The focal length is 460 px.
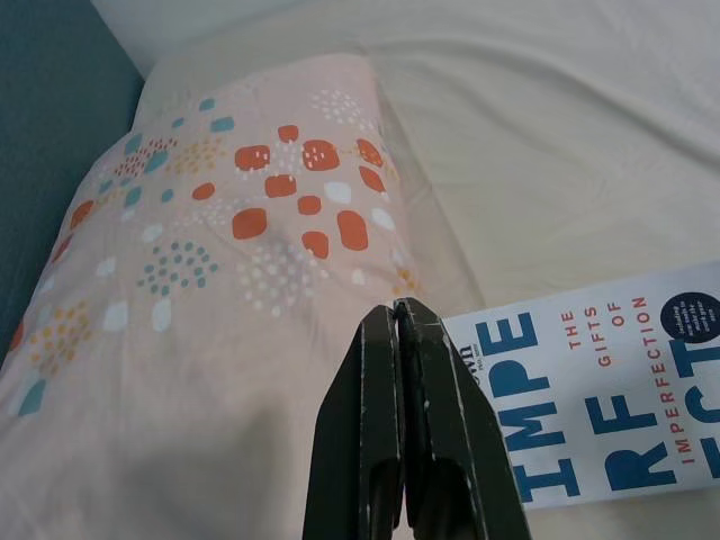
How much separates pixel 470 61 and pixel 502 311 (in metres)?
0.389

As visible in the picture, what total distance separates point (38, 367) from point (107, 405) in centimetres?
7.5

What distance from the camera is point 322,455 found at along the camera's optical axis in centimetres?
6.7

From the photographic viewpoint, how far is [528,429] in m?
0.331

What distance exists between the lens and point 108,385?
0.295 m

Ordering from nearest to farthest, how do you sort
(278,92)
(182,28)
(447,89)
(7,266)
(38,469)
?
(38,469) < (7,266) < (278,92) < (447,89) < (182,28)

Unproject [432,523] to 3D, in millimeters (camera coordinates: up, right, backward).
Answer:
(-38, 10, -68)

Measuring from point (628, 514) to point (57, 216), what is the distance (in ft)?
1.867

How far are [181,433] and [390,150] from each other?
0.383m

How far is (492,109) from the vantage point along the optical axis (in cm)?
53.2

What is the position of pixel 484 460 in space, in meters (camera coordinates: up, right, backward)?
(-0.027, 0.017, -0.064)

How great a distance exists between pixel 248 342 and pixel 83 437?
113mm

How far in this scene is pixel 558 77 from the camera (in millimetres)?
535

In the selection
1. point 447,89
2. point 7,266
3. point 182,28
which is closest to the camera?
point 7,266

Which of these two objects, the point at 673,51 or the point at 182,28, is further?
the point at 182,28

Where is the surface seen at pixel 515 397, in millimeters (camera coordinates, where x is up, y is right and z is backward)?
(-93, 112, -335)

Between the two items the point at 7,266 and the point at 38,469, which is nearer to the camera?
the point at 38,469

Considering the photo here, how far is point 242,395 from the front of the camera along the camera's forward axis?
27.8 cm

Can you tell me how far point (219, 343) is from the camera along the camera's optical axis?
0.979 ft

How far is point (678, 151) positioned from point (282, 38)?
60.0cm

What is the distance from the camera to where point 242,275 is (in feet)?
1.071

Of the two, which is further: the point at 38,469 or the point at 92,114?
the point at 92,114

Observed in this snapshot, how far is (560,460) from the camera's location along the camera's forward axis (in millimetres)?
324
